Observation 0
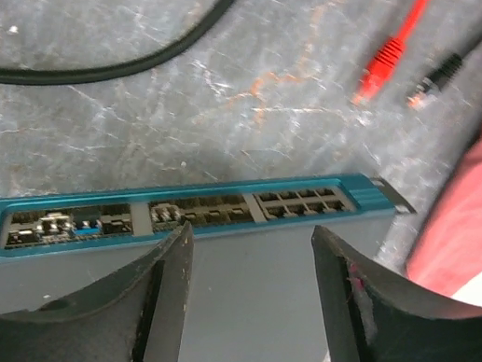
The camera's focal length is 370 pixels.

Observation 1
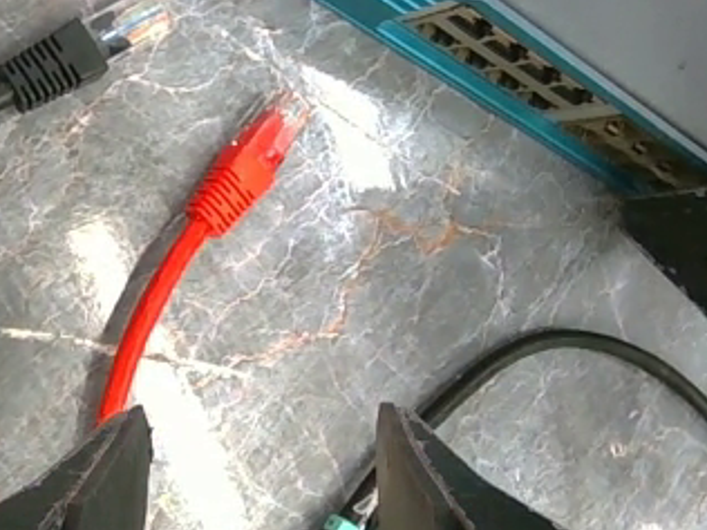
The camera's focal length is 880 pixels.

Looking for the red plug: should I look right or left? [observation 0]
right
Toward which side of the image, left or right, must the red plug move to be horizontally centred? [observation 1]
right
